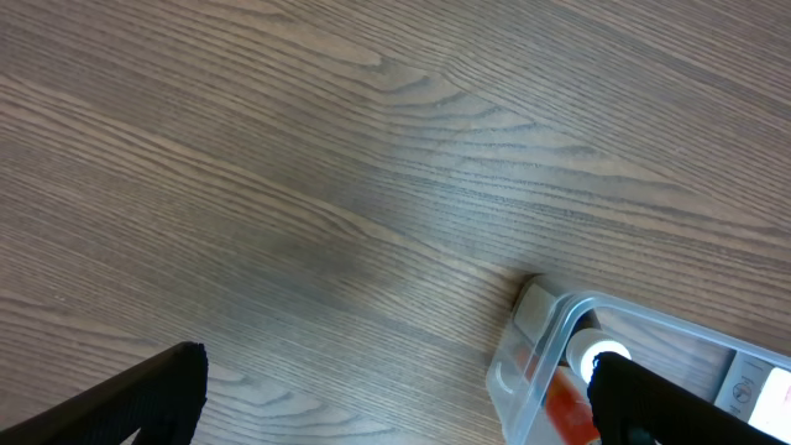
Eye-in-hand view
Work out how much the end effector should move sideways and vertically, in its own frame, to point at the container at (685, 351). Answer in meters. 0.252 meters to the right, then 0.182 meters down.
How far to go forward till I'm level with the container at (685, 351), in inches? 7.6 inches.
